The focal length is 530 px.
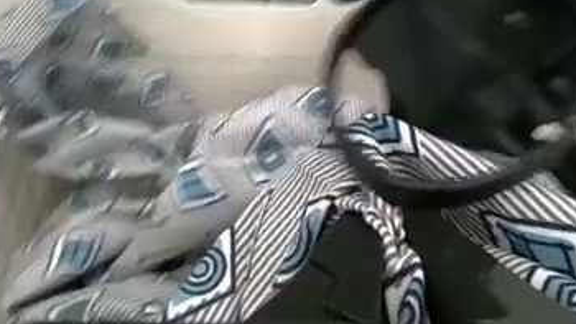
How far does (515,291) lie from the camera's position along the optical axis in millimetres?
67

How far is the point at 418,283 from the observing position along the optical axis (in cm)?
7.9

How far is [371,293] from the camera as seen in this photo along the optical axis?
0.067 m

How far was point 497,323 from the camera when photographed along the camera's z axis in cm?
5.9

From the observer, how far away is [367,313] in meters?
0.063

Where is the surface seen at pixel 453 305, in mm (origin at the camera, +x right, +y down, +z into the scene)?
(20, 17, 65)

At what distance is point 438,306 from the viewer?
7.0 cm

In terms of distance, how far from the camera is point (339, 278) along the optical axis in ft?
0.231

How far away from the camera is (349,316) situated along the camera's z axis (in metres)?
0.061

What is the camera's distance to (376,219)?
0.303ft
